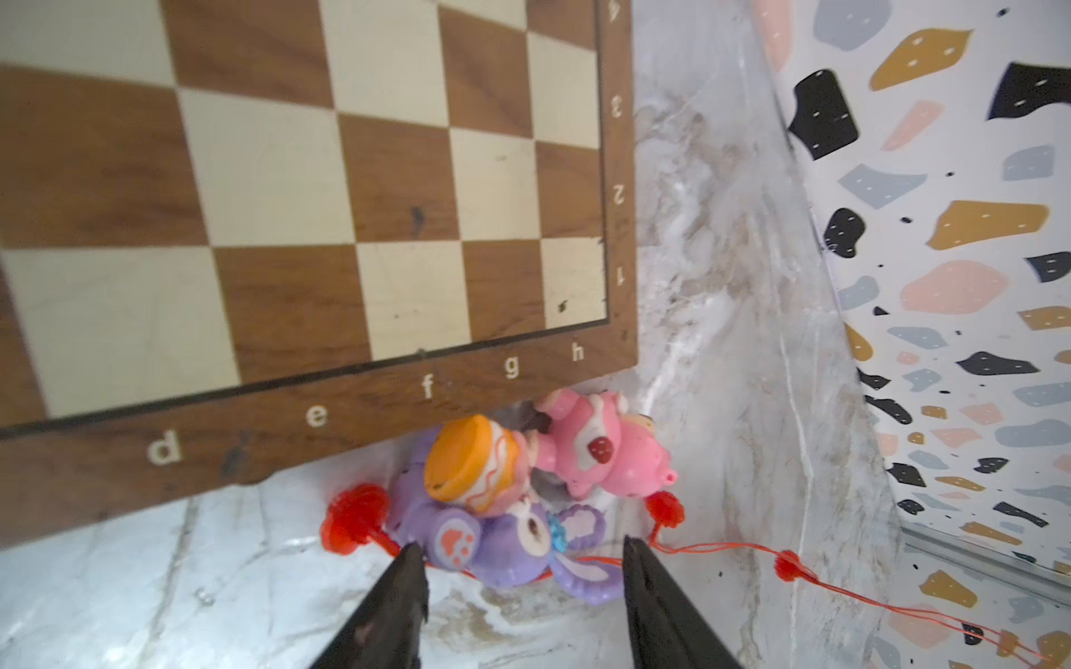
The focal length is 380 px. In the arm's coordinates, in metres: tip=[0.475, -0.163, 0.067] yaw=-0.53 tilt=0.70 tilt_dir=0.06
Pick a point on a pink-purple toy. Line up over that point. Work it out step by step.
Pink-purple toy: pixel (497, 539)
Spot straight below the gripper: (496, 528)
Gap right in the image ~ 0.000 m
Gap up in the image ~ -0.004 m
Image right, in the arm's axes = (cos(yaw), sin(yaw)) = (cos(-0.53), sin(-0.53)) = (0.863, -0.506)
Image up, in the arm's axes = (-sin(yaw), cos(yaw)) = (0.506, 0.863)
Move = gap right * image right + gap up * image up = 0.000 * (0.863, -0.506) + (-0.004) * (0.506, 0.863) = (-0.002, -0.003) m
New position = tip + move = (0.475, -0.163) + (-0.002, -0.003) = (0.473, -0.166) m
Length of the move = sqrt((-0.002)**2 + (-0.003)**2) = 0.004 m
Lined up before the move (within 0.02 m)? 0.004 < 0.02, so yes
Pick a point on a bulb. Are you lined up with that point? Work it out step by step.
Bulb: pixel (353, 519)
Spot straight below the gripper: (496, 528)
Gap right in the image ~ -0.034 m
Gap up in the image ~ 0.002 m
Image right, in the arm's axes = (cos(yaw), sin(yaw)) = (cos(-0.53), sin(-0.53)) = (0.863, -0.506)
Image up, in the arm's axes = (-sin(yaw), cos(yaw)) = (0.506, 0.863)
Move = gap right * image right + gap up * image up = -0.034 * (0.863, -0.506) + 0.002 * (0.506, 0.863) = (-0.028, 0.019) m
New position = tip + move = (0.475, -0.163) + (-0.028, 0.019) = (0.447, -0.144) m
Length of the move = sqrt((-0.028)**2 + 0.019**2) = 0.034 m
Lined up (within 0.02 m)? 0.034 >= 0.02, so no
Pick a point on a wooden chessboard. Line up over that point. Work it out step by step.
Wooden chessboard: pixel (289, 203)
Spot straight below the gripper: (496, 528)
Gap right in the image ~ -0.047 m
Gap up in the image ~ 0.079 m
Image right, in the arm's axes = (cos(yaw), sin(yaw)) = (cos(-0.53), sin(-0.53)) = (0.863, -0.506)
Image up, in the arm's axes = (-sin(yaw), cos(yaw)) = (0.506, 0.863)
Move = gap right * image right + gap up * image up = -0.047 * (0.863, -0.506) + 0.079 * (0.506, 0.863) = (-0.001, 0.092) m
New position = tip + move = (0.475, -0.163) + (-0.001, 0.092) = (0.474, -0.071) m
Length of the move = sqrt((-0.001)**2 + 0.092**2) = 0.092 m
Lined up before the move (within 0.02 m)? 0.092 >= 0.02, so no
